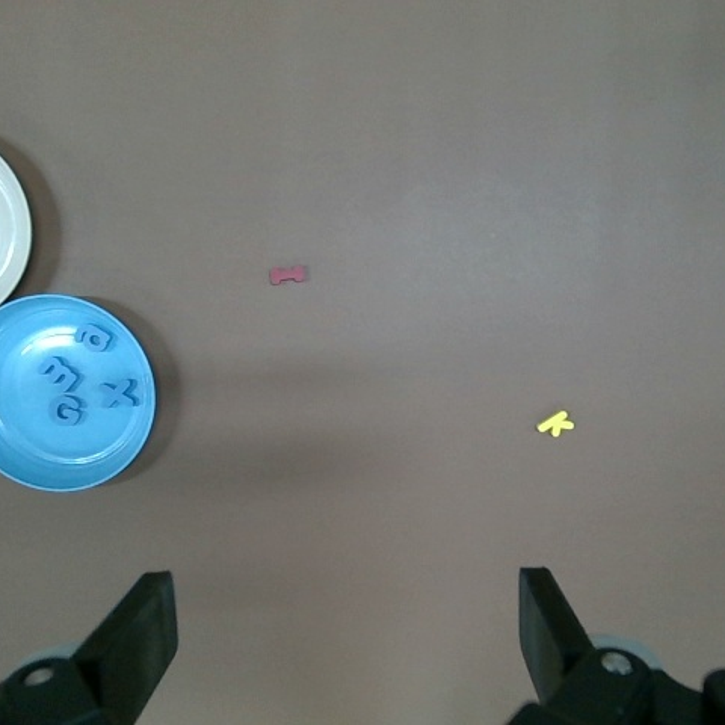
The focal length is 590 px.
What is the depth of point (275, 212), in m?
0.581
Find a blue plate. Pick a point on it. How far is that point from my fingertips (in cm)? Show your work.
Where the fingertips would meet: pixel (348, 577), depth ≈ 16.4 cm
Blue plate: pixel (53, 378), depth ≈ 58.9 cm
Ahead = object depth - fingertip depth = 58.9 - 16.4 = 42.5 cm
Right of the fingertips ≈ -32.7 cm
Down from the fingertips ≈ -4.6 cm
Distance = √(ahead² + right² + down²) = √(42.5² + (-32.7)² + (-4.6)²) = 53.8 cm
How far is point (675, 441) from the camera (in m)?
0.615
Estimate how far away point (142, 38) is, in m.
0.560
